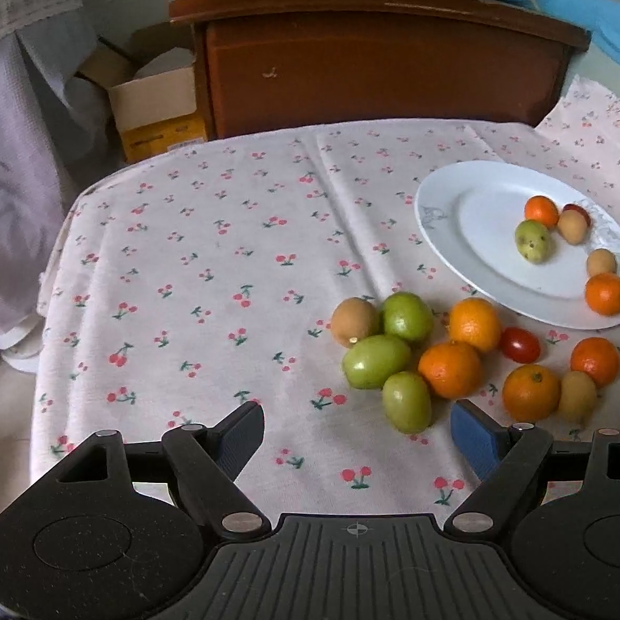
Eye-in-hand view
Which border of the image, left or right, is nearer to the white plate near x=470, y=206?
A. right B. left
A
If the white plate near x=470, y=206 were pushed a little toward the left edge of the frame, would it get farther from the centre?
A. yes B. no
B
